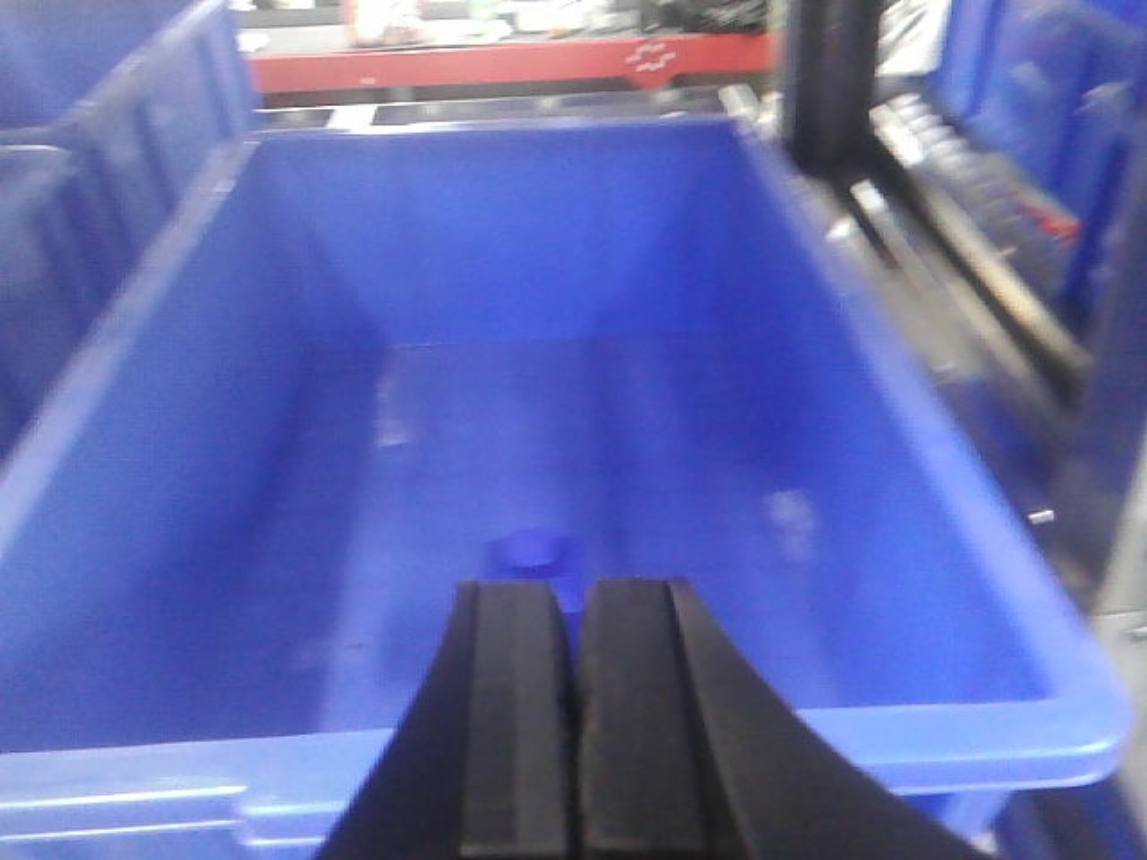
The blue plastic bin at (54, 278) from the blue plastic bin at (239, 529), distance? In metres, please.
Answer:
0.222 m
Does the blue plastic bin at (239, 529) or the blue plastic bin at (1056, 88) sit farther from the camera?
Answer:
the blue plastic bin at (1056, 88)
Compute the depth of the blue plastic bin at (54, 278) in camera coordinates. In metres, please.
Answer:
0.573 m
